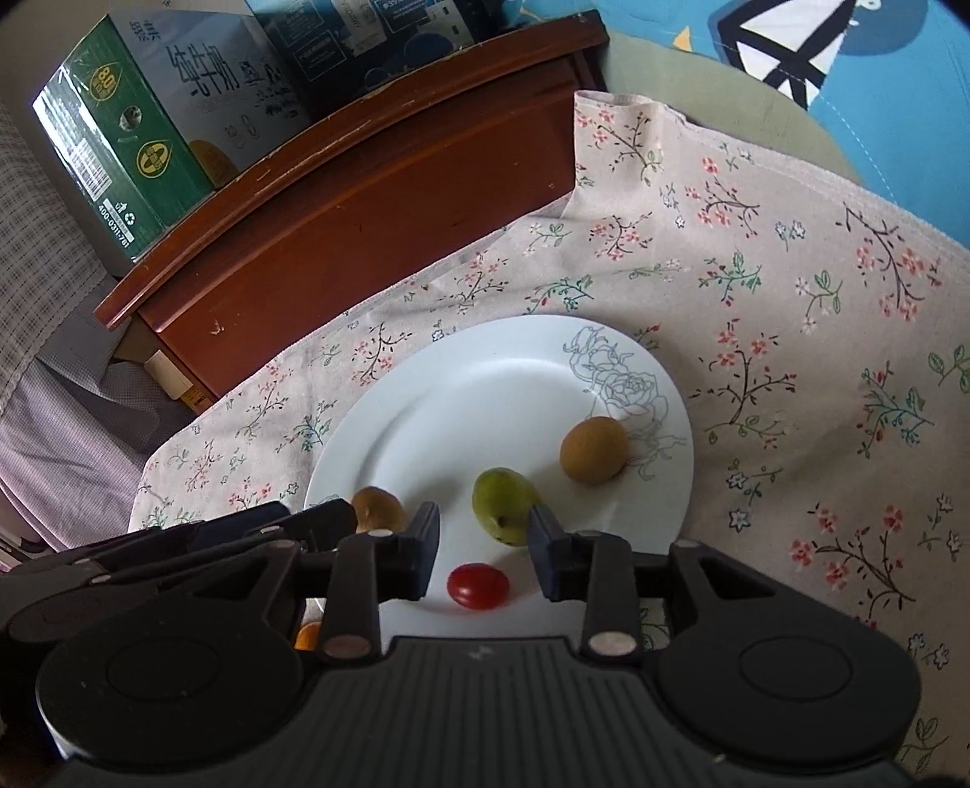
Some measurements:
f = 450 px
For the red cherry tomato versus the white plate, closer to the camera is the red cherry tomato.
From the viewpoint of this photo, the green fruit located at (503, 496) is eighteen centimetres away.
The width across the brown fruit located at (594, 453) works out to three centimetres.
